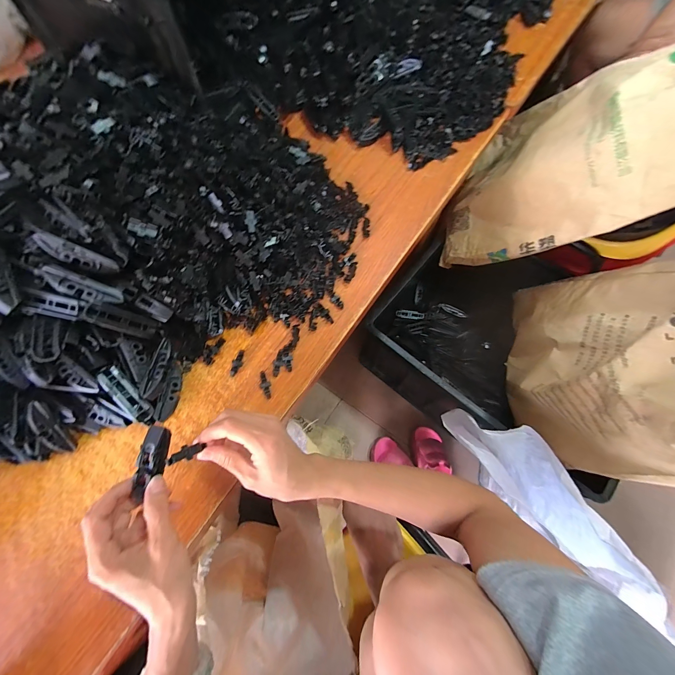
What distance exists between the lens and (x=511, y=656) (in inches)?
6.32

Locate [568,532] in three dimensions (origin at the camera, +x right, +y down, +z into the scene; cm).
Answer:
(48.4, 40.8, 64.2)

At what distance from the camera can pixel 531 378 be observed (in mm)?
646

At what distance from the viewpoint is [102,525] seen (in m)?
0.252

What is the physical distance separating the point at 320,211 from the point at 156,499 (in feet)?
1.337

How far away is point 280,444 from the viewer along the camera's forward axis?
0.287m

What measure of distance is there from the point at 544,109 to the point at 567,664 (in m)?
1.012

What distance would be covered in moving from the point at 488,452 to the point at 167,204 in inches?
27.96

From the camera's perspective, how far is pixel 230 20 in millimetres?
554

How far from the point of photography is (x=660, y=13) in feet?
2.747

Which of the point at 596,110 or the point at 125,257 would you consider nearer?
the point at 125,257

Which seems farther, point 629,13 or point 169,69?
point 629,13

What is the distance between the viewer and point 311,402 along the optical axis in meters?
0.942

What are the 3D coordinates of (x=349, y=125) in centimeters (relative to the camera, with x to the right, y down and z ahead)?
(2.1, -37.1, 53.6)

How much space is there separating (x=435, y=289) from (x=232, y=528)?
76.5 cm

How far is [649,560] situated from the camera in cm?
92.7

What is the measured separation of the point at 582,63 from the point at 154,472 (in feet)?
4.824

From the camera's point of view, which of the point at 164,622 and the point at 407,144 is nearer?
the point at 164,622

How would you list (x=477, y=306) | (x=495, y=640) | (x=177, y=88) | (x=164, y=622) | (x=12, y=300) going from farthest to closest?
(x=477, y=306)
(x=177, y=88)
(x=12, y=300)
(x=164, y=622)
(x=495, y=640)

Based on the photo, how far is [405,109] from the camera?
1.762ft

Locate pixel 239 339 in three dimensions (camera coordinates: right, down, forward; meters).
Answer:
(-0.131, 0.003, 0.410)

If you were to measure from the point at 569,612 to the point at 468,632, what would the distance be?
2.41 inches

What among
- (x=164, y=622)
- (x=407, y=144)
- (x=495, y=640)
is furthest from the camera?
(x=407, y=144)
